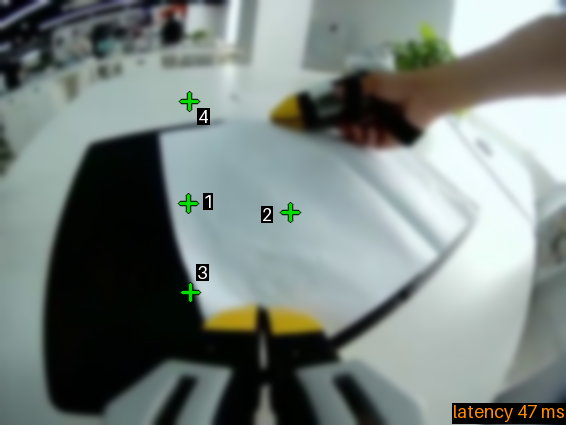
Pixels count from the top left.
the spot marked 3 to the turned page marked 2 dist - 9.8 cm
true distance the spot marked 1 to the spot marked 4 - 31.5 cm
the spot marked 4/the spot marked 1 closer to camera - The spot marked 1
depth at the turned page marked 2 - 18.4 cm
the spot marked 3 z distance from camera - 12.4 cm
